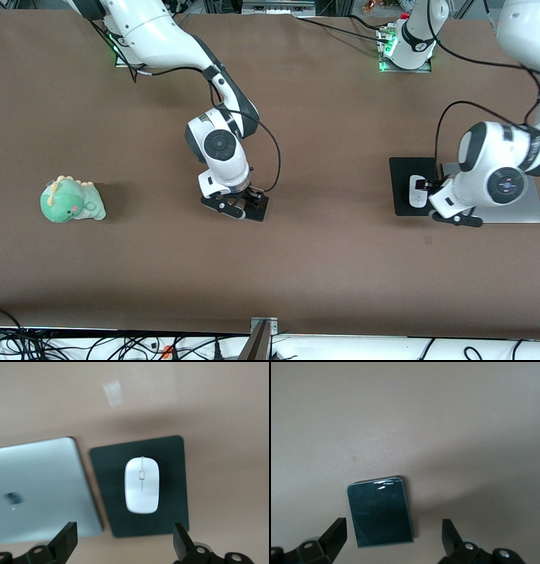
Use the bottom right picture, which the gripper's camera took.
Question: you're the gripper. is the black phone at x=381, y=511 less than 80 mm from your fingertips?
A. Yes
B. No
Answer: A. Yes

